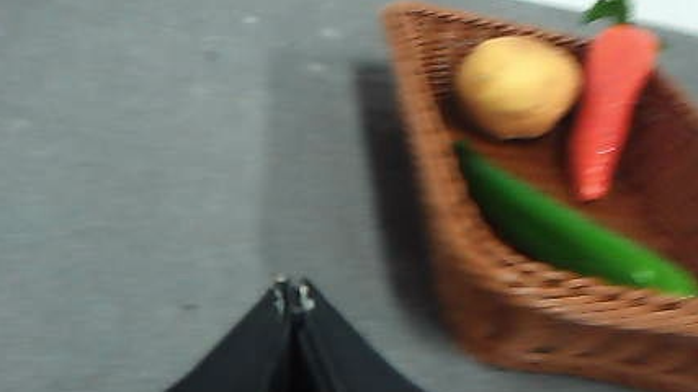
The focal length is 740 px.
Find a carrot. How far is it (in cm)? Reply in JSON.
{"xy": [607, 106], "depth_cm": 45.3}
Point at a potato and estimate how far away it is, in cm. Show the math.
Position in the image: (520, 85)
Opposite edges: (475, 125), (555, 46)
Size in pixels = sqrt((555 - 475)^2 + (125 - 46)^2) = 112 px
Physical size ≈ 7.1 cm
Distance from the camera = focal length * physical size / size in pixels = 740 * 7.1 / 112 = 46.9 cm
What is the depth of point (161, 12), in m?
0.557
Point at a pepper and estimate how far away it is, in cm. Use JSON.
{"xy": [569, 234], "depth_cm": 34.8}
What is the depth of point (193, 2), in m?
0.592
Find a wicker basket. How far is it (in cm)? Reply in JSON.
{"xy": [577, 325], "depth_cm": 27.5}
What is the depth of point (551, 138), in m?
0.487
